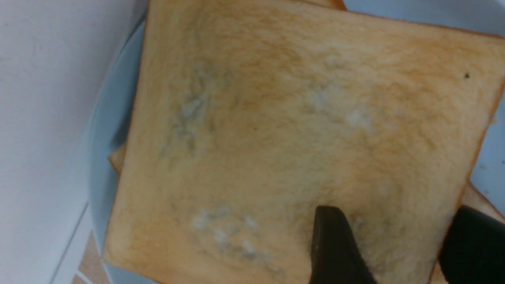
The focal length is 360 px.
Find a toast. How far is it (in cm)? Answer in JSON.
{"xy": [304, 117], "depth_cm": 11.1}
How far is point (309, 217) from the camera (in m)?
0.112
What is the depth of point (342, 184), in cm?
10.9
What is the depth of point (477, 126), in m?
0.101
